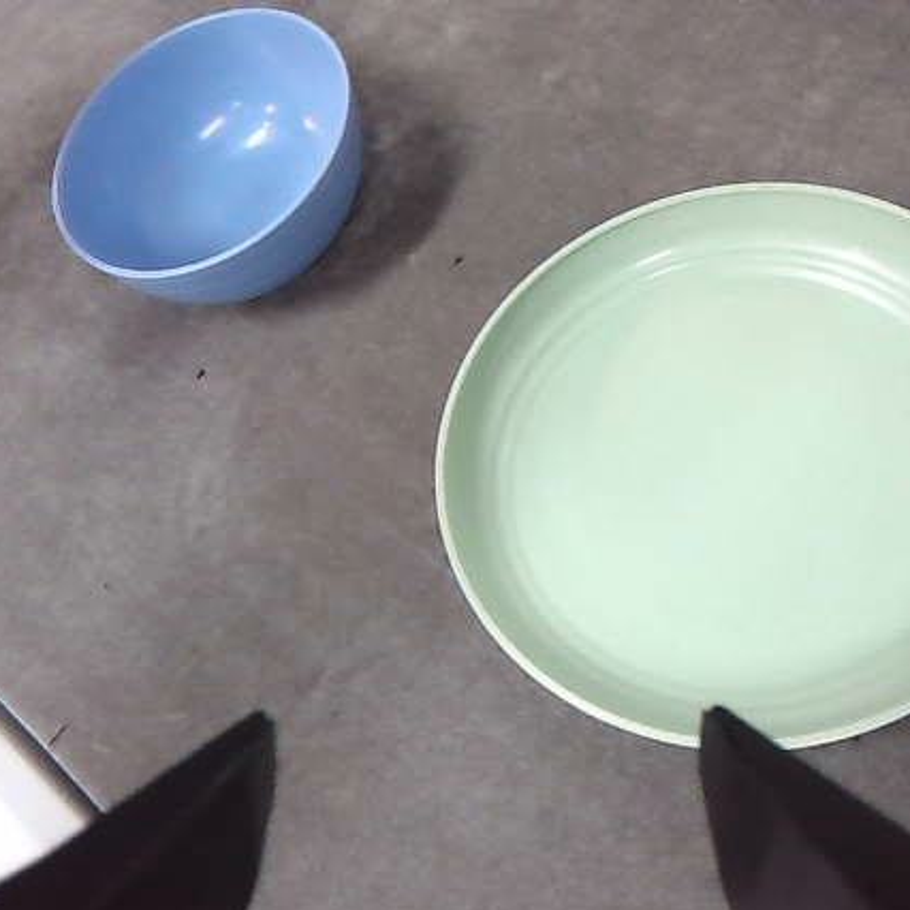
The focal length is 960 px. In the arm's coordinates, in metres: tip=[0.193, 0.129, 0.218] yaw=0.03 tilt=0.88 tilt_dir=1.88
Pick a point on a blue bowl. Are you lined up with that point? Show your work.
Blue bowl: pixel (206, 171)
Going straight down, the gripper lands at: (684, 885)
Gap right in the picture ≈ -0.188 m
Gap up in the picture ≈ 0.308 m
Picture right, in the arm's axes = (cos(yaw), sin(yaw)) = (cos(0.03), sin(0.03)) = (1.000, 0.030)
Picture up, in the arm's axes = (-sin(yaw), cos(yaw)) = (-0.030, 1.000)
Move = gap right × picture right + gap up × picture up = -0.188 × (1.000, 0.030) + 0.308 × (-0.030, 1.000) = (-0.197, 0.302) m
Goal = tip + move = (0.193, 0.129) + (-0.197, 0.302) = (-0.004, 0.431) m
Length of the move = √((-0.197)² + 0.302²) = 0.361 m
Lined up (within 0.02 m)? 0.361 ≥ 0.02, so no
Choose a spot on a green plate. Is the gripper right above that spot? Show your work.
Green plate: pixel (757, 447)
Going straight down, the gripper lands at: (684, 885)
Gap right in the picture ≈ 0.038 m
Gap up in the picture ≈ 0.139 m
Picture right, in the arm's axes = (cos(yaw), sin(yaw)) = (cos(0.03), sin(0.03)) = (1.000, 0.030)
Picture up, in the arm's axes = (-sin(yaw), cos(yaw)) = (-0.030, 1.000)
Move = gap right × picture right + gap up × picture up = 0.038 × (1.000, 0.030) + 0.139 × (-0.030, 1.000) = (0.034, 0.140) m
Goal = tip + move = (0.193, 0.129) + (0.034, 0.140) = (0.227, 0.269) m
Length of the move = √(0.034² + 0.140²) = 0.144 m
Lined up (within 0.02 m)? 0.144 ≥ 0.02, so no
